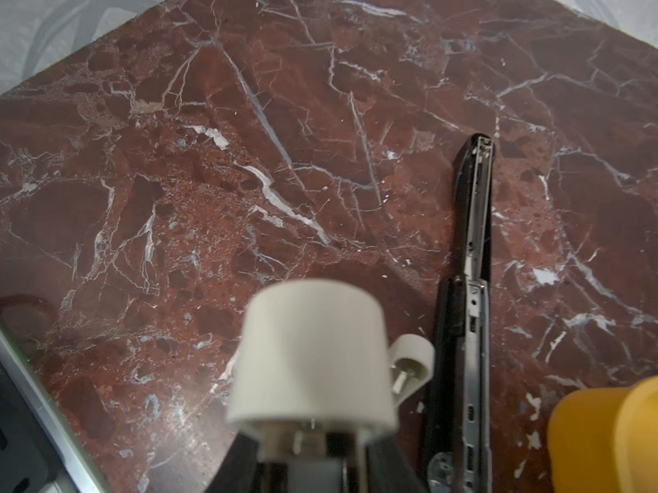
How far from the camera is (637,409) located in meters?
0.16

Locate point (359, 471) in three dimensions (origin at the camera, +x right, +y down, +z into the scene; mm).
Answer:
(7, 49, 65)

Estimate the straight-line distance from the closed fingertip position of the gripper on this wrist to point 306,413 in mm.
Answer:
36

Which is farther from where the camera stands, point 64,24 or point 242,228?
point 64,24

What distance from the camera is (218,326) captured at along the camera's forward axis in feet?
0.72

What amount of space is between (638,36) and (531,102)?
0.24m

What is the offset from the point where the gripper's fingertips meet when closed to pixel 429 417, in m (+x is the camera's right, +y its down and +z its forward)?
(0.078, 0.063, 0.108)

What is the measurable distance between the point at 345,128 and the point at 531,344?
25.3 cm

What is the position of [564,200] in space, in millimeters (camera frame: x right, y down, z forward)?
(230, -42, 291)

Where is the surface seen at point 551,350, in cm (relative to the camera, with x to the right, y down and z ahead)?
(17.8, 7.9, 23.5)

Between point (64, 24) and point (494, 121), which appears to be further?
point (64, 24)

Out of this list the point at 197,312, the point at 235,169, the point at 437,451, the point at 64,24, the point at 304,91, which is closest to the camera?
the point at 437,451

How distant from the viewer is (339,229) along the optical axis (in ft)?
0.85

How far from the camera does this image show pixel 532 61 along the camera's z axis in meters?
0.36

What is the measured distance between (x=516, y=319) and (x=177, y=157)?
343 millimetres

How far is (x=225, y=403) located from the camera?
0.20m

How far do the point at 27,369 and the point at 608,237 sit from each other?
508mm

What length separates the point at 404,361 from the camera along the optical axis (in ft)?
0.52

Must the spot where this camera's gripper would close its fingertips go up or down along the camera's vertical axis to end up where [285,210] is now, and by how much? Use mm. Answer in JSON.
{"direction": "up", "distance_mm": 83}

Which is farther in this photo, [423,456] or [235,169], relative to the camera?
[235,169]

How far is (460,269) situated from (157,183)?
0.29 m

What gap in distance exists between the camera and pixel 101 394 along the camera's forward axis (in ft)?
0.65

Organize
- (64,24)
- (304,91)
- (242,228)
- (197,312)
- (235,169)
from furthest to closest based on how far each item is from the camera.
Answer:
(64,24)
(304,91)
(235,169)
(242,228)
(197,312)

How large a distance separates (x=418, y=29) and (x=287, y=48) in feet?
0.57

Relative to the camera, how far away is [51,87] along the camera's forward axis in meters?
0.30

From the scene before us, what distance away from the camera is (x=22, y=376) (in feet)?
0.64

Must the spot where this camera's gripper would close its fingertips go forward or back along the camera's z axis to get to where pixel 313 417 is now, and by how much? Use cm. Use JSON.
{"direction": "back", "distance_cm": 3.2}
